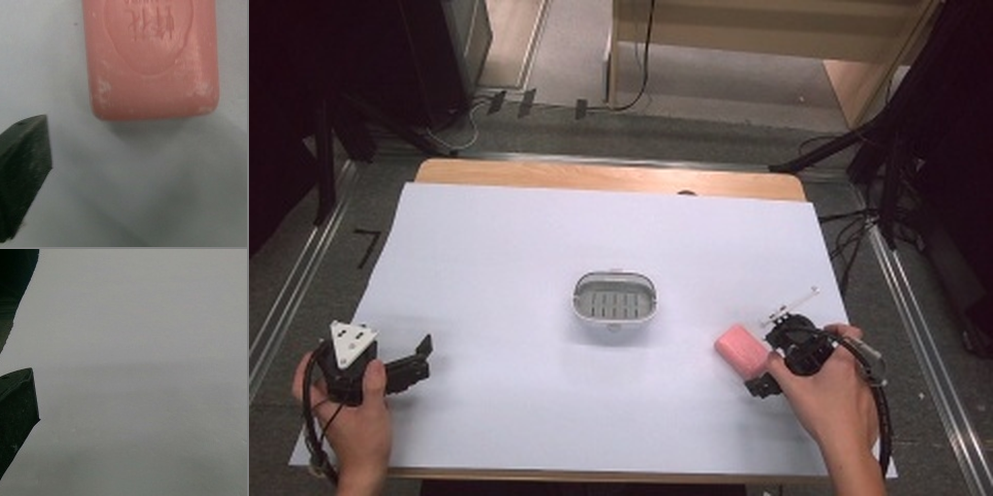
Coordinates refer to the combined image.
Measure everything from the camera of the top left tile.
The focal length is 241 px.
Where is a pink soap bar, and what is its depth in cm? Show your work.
Location: (153, 49)
Edges: (87, 52), (216, 45)
Apparent size = sqrt((216 - 87)**2 + (52 - 45)**2) = 129 px
Real size ~ 4.9 cm
Depth = focal length * real size / apparent size = 241 * 4.9 / 129 = 9.2 cm
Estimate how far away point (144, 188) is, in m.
0.124
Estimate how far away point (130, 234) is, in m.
0.127
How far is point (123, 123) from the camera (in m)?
0.122
